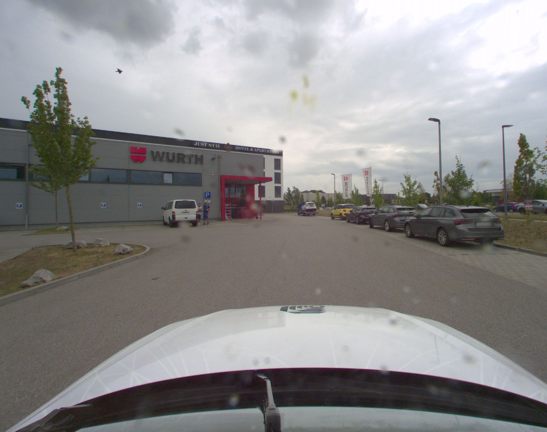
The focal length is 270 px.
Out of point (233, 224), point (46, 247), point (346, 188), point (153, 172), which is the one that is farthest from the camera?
point (346, 188)

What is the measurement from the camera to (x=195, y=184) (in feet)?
85.7

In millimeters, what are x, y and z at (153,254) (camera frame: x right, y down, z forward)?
(-3726, 1190, 9116)

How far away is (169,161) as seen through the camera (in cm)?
2479

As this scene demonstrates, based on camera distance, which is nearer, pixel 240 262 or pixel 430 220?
pixel 240 262

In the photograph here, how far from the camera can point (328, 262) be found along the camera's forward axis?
23.0ft

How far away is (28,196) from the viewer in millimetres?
20864

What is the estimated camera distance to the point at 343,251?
8.68m

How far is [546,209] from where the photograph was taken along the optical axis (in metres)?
25.7

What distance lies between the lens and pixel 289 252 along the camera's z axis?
28.8ft

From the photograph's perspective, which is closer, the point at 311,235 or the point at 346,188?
the point at 311,235

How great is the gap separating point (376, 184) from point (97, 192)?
2844 centimetres

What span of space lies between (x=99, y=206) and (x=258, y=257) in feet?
64.5

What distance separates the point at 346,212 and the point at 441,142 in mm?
14093

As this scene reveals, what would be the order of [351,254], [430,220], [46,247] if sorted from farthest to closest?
1. [46,247]
2. [430,220]
3. [351,254]

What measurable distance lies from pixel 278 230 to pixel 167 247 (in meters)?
7.23

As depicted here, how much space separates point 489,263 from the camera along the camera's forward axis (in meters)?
6.42

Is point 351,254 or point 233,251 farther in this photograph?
point 233,251

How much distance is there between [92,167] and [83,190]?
47.6ft

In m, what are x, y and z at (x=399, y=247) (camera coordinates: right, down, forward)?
(4.48, 1.09, 9.37)

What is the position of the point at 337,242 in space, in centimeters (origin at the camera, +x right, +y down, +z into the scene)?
(264, 104, 1094)

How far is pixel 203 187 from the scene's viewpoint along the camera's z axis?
26.2 m

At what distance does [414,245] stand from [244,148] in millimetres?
53367
